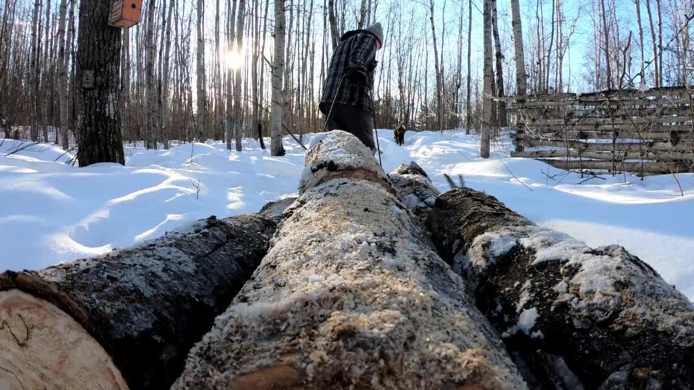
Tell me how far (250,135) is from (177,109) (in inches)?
148

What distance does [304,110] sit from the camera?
19.9 m

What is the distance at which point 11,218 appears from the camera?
84.4 inches

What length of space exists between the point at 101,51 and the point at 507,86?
78.5 ft

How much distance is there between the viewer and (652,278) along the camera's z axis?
0.94m

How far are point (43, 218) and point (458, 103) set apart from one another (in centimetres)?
2490

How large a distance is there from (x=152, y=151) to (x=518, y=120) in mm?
8736

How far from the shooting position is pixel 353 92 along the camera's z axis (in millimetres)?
4668

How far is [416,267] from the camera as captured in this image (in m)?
0.96

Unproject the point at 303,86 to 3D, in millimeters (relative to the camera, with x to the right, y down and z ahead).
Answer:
(-2076, -5144, 17750)

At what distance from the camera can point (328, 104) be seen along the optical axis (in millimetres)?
4758

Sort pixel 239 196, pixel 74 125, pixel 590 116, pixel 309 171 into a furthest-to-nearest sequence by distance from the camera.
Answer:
pixel 74 125 → pixel 590 116 → pixel 239 196 → pixel 309 171

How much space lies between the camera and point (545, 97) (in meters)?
7.64

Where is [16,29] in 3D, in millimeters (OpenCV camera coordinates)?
(-13883, -6958, 15680)

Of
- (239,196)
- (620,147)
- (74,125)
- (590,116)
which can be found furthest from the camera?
(74,125)

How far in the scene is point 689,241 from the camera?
176 centimetres

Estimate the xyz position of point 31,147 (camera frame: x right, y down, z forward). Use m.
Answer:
(-6.19, -0.94, 7.32)

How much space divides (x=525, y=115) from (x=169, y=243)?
8.15 m

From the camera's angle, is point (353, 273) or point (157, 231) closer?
point (353, 273)

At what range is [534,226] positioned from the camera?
140 centimetres

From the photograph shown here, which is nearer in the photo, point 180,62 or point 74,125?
point 74,125

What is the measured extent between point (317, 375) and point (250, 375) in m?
0.11

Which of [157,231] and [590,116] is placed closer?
[157,231]
